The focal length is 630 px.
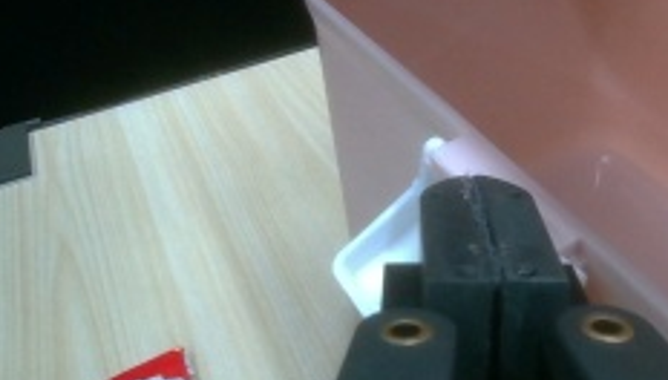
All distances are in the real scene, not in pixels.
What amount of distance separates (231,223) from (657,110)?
19.7 centimetres

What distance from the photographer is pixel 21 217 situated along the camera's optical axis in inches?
12.05

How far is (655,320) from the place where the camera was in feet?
0.23

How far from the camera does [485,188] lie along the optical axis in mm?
89

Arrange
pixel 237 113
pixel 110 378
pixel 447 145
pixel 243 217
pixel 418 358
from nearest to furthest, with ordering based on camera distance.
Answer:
pixel 418 358 < pixel 447 145 < pixel 110 378 < pixel 243 217 < pixel 237 113

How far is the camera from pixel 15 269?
0.28 metres

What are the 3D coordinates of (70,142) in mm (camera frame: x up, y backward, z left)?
(25, -342, 135)

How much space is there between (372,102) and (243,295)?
124mm

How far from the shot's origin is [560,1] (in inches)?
9.31

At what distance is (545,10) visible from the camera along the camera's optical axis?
0.773 ft

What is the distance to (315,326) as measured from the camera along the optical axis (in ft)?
0.79

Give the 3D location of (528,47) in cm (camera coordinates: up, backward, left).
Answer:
(5.7, -24.3, -7.8)

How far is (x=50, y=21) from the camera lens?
1.392 feet

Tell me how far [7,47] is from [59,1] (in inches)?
1.74

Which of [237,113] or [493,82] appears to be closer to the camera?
[493,82]

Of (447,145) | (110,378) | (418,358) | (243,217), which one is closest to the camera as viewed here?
(418,358)

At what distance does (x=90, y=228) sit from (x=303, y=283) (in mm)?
104

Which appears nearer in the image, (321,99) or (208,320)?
(208,320)

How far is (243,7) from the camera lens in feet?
1.57

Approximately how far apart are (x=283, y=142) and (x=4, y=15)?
21.8 cm

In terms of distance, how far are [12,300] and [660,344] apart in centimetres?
26.6

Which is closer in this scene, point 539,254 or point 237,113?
point 539,254

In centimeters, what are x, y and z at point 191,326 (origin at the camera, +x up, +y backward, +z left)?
(-5.3, -25.0, 5.4)
